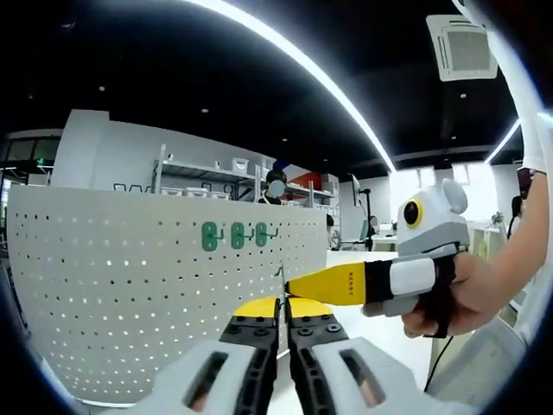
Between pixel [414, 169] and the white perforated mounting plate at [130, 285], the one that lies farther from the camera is pixel [414, 169].
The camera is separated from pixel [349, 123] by 2.9 m.
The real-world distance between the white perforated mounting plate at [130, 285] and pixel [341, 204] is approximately 5.6 m.
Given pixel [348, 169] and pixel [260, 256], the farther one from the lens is pixel [348, 169].
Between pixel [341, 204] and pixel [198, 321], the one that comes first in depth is pixel [198, 321].
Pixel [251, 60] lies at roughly 1.5 m from the camera.
